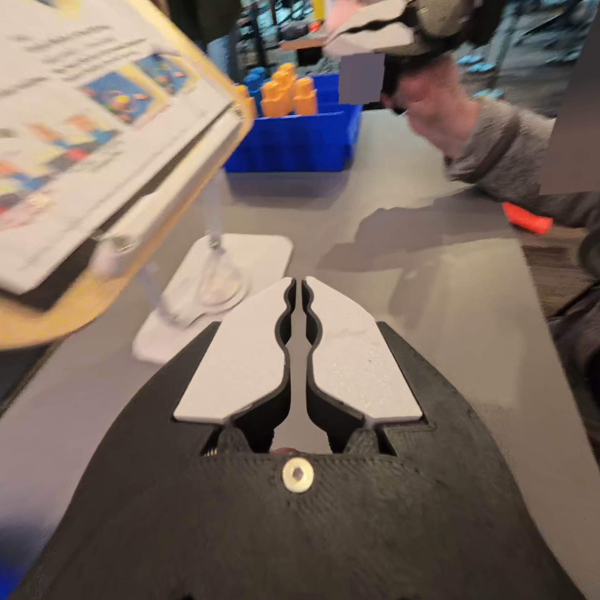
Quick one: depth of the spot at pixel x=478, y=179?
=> That's 37.4 cm.
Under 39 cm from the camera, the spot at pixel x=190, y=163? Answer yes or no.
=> Yes.
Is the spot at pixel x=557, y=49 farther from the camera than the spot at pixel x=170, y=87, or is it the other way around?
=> Probably the spot at pixel x=557, y=49.
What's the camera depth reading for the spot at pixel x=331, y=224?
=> 40.7 cm.
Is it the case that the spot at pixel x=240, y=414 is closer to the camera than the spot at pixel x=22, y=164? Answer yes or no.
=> Yes.
